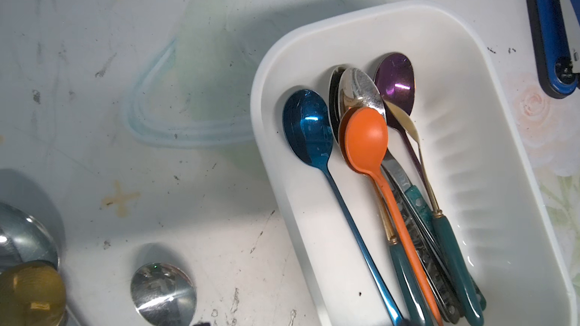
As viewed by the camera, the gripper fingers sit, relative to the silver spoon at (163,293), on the right.
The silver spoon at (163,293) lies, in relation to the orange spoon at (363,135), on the left side of it in the image.
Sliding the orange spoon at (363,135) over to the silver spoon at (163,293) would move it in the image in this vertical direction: down.
